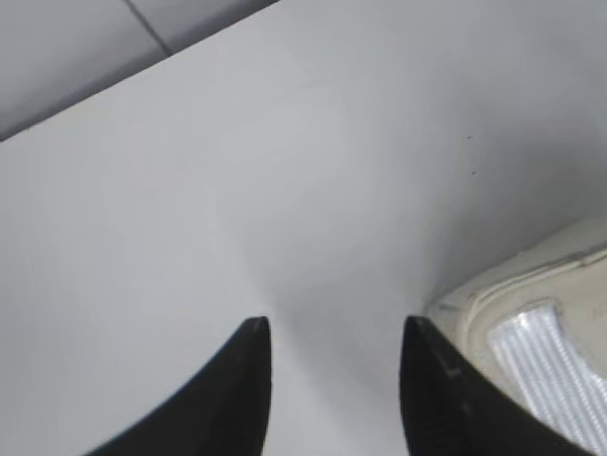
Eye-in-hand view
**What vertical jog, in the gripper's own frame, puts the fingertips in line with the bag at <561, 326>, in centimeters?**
down: 6.9 centimeters

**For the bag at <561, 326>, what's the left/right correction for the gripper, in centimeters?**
right: 11.9 centimeters

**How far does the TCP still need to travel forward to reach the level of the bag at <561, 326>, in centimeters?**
12.3 centimeters

